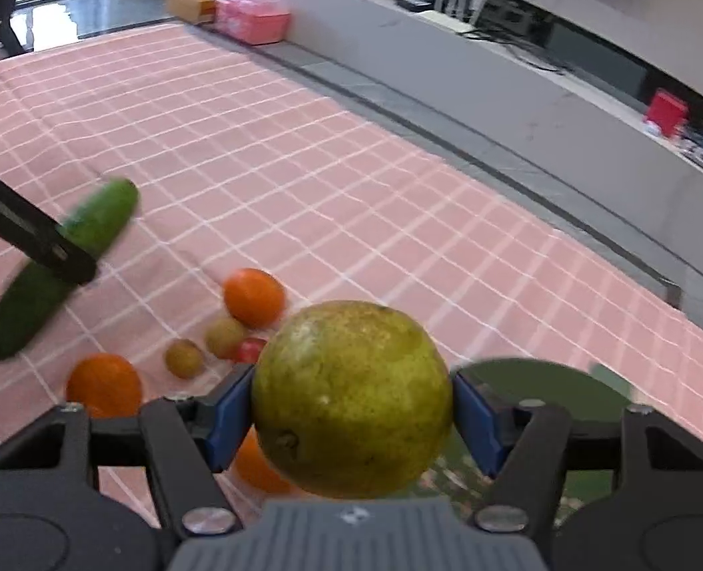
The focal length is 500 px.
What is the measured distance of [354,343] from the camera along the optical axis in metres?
0.121

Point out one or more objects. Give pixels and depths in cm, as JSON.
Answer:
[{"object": "yellow-green round fruit", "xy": [353, 399], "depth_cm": 11.3}]

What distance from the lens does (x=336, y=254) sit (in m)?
0.412

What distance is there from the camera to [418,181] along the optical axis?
1.728 ft

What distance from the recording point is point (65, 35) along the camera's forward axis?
5.665ft

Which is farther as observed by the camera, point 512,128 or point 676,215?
point 512,128

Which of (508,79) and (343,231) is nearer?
(343,231)

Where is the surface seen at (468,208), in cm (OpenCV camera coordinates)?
(12.3, -8.0, 51.2)

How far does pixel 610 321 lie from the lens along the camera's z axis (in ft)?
1.411

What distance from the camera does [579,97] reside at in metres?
1.386

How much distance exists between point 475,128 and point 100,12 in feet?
6.155

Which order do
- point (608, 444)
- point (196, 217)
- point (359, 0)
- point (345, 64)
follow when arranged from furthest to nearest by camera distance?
point (345, 64) > point (359, 0) > point (196, 217) > point (608, 444)

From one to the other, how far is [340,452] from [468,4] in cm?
191.7

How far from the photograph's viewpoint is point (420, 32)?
5.249 ft

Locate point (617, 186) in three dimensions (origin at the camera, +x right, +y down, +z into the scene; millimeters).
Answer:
(865, -315, 1441)

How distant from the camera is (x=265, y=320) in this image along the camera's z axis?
31.9 cm

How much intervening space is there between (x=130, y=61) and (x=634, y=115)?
1.530 meters

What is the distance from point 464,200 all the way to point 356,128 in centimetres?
16.7
